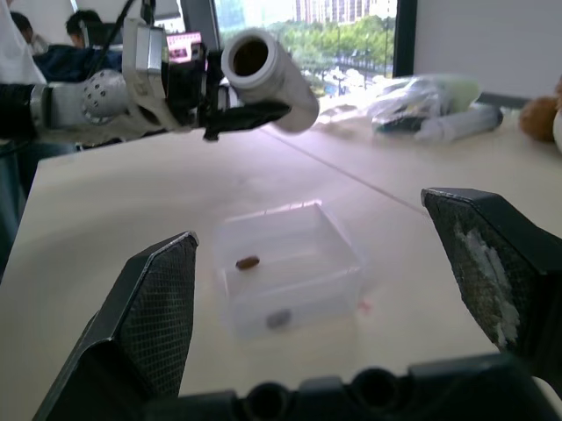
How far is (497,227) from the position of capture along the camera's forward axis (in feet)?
0.223

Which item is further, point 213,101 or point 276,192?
point 276,192

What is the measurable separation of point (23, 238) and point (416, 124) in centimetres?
53.2

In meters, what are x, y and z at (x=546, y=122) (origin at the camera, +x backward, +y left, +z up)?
(-0.433, -0.342, 0.111)

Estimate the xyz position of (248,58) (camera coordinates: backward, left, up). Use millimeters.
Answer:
(-288, 23, 127)

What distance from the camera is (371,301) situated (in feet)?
0.836

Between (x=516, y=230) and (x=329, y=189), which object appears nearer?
(x=516, y=230)

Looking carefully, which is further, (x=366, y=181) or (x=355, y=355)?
(x=366, y=181)

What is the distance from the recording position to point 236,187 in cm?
44.7

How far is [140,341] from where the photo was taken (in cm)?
6.5

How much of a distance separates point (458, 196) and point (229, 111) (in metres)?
0.255

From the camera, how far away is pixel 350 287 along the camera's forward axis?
0.862 ft

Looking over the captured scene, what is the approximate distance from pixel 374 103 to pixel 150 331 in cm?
57.4

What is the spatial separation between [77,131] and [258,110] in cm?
18.4

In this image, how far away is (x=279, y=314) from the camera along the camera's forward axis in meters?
0.241

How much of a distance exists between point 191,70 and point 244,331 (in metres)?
0.212

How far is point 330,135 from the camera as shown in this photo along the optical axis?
0.625 metres

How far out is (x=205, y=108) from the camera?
12.21 inches

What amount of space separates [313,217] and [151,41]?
204mm

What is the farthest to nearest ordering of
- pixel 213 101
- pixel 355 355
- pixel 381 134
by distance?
pixel 381 134
pixel 213 101
pixel 355 355

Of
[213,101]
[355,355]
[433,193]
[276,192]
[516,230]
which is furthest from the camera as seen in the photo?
[276,192]

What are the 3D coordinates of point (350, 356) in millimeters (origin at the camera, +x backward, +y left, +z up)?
(-215, -46, -92)

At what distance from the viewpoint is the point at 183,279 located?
89 mm
